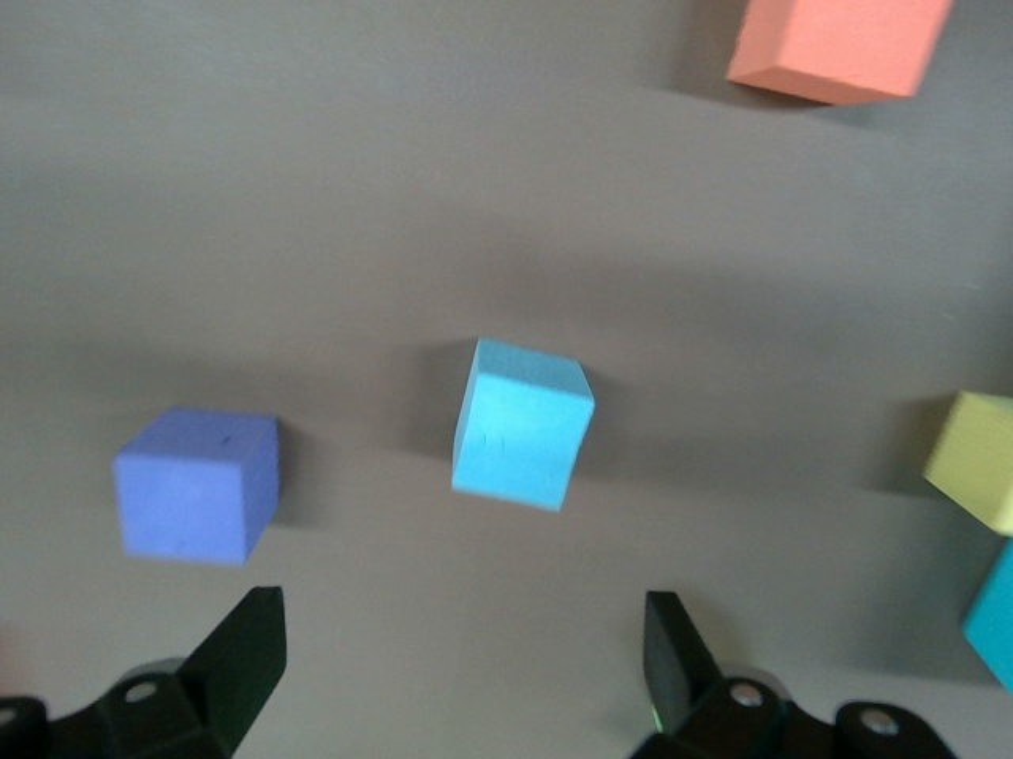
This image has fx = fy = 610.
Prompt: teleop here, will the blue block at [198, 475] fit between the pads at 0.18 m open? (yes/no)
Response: yes

